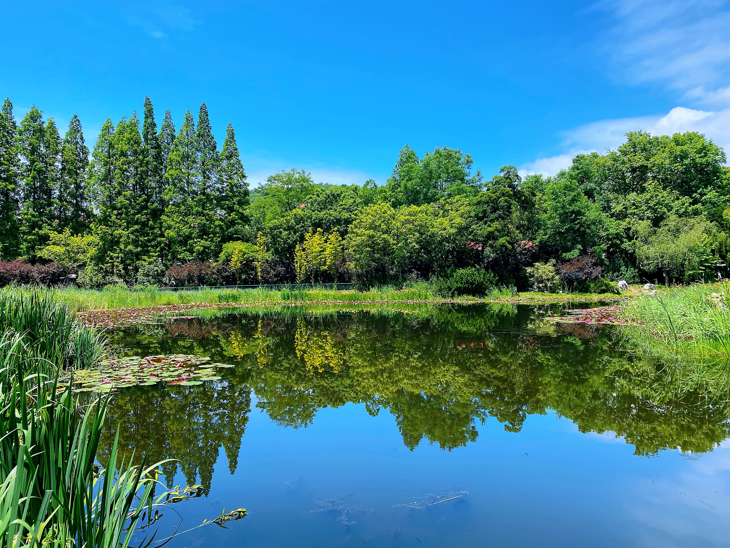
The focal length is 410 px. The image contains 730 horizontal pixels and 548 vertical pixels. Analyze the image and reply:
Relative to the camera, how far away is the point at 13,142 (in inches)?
1112

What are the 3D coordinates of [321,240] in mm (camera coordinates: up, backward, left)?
(2034, -25141, 2704)

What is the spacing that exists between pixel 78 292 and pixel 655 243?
102 feet

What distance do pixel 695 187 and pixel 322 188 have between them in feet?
86.5

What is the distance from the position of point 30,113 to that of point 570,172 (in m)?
40.7

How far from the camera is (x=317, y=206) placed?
28.4 m

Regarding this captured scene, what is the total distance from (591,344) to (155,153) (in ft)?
100

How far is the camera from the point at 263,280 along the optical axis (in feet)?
88.9

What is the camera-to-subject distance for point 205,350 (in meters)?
9.63

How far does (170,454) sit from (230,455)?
596 mm

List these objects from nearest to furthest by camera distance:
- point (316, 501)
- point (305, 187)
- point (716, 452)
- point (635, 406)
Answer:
1. point (316, 501)
2. point (716, 452)
3. point (635, 406)
4. point (305, 187)

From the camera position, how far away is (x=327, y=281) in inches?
1103

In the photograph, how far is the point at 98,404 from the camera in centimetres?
265

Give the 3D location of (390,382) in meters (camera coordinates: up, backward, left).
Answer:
(-1.87, -7.03, -0.44)

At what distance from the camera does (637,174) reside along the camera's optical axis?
29.1 metres

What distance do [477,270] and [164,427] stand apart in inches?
856

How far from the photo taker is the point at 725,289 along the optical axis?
31.4 ft

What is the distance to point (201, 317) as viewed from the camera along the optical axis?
16516mm

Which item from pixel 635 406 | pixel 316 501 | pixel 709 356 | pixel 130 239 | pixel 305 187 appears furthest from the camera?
pixel 305 187

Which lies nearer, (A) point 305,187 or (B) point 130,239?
(B) point 130,239

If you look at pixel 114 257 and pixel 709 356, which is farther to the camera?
pixel 114 257

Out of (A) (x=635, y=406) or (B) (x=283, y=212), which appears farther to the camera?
(B) (x=283, y=212)

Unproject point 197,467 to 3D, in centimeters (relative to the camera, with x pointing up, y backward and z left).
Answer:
(-195, -411, 169)
